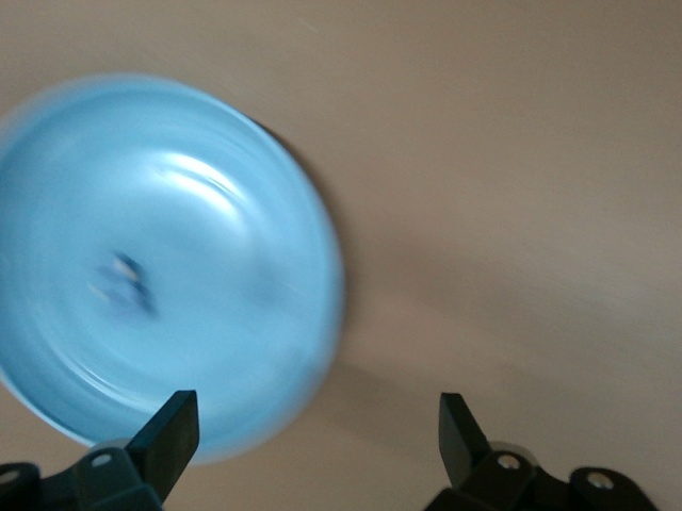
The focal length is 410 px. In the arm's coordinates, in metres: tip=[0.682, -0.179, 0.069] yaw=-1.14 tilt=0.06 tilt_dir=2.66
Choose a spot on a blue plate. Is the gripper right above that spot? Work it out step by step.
Blue plate: at (172, 261)
Going straight down, the gripper lands at: (332, 353)
Gap right in the picture ~ -0.088 m
Gap up in the picture ~ 0.055 m
Picture right, in the arm's axes = (cos(yaw), sin(yaw)) = (cos(-1.14), sin(-1.14)) = (0.418, -0.909)
Picture up, in the arm's axes = (-sin(yaw), cos(yaw)) = (0.909, 0.418)
Move = gap right * picture right + gap up * picture up = -0.088 * (0.418, -0.909) + 0.055 * (0.909, 0.418) = (0.013, 0.103) m
Target = tip + move = (0.682, -0.179) + (0.013, 0.103) = (0.695, -0.076) m
Distance to move = sqrt(0.013**2 + 0.103**2) = 0.104 m
Lined up (within 0.02 m)? 0.104 >= 0.02, so no
